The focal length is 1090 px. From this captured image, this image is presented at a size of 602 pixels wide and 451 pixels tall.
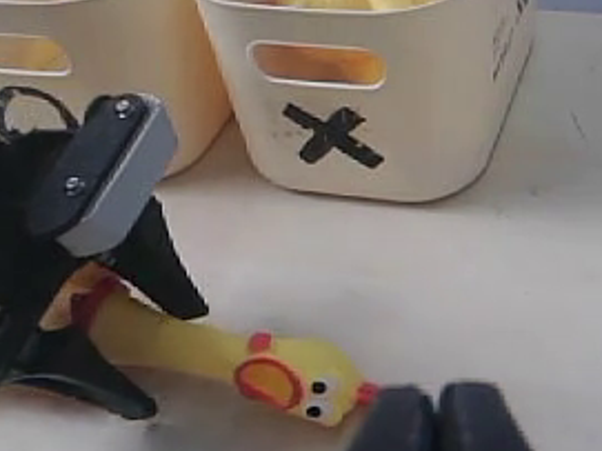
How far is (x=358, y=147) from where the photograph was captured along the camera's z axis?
2.106ft

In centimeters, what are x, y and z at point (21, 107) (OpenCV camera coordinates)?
(-17.1, -7.3, 70.0)

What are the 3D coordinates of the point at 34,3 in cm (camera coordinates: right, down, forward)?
(-14.7, -12.4, 63.0)

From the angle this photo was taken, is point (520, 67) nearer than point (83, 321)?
No

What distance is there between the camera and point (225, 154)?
2.487ft

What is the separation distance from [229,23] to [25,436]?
0.802 ft

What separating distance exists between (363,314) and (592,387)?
0.14 meters

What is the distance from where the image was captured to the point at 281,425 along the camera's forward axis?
576 millimetres

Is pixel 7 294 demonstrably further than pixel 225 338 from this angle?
No

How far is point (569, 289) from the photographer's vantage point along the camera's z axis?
24.00 inches

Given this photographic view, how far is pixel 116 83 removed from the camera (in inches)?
26.22

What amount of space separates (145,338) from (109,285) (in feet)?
0.10

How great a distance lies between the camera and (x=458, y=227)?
663 millimetres

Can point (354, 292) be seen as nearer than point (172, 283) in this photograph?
No

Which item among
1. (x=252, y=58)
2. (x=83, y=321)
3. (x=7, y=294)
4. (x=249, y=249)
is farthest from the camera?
(x=249, y=249)

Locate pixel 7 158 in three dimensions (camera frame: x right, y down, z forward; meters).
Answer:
(-0.120, -0.028, 0.471)

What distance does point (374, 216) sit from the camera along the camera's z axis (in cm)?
68.6

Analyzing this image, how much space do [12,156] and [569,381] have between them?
0.964 feet

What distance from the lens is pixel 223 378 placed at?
0.55m

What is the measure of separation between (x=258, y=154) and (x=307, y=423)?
0.611ft

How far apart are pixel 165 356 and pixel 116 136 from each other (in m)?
0.13

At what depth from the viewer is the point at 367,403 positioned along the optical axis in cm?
56.8

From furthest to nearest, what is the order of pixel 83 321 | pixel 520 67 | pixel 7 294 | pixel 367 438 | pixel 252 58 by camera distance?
pixel 520 67
pixel 252 58
pixel 83 321
pixel 7 294
pixel 367 438
